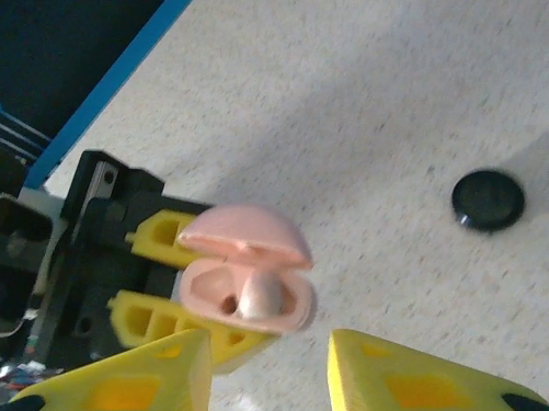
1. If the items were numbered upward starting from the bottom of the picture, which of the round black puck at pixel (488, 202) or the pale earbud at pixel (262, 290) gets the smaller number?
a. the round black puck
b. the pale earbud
b
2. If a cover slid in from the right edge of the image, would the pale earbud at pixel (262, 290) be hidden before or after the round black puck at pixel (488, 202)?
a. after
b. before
a
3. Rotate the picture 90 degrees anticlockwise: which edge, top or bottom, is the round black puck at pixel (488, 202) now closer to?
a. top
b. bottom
a
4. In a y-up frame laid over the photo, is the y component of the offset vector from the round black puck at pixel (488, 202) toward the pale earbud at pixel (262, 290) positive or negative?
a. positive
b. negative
b
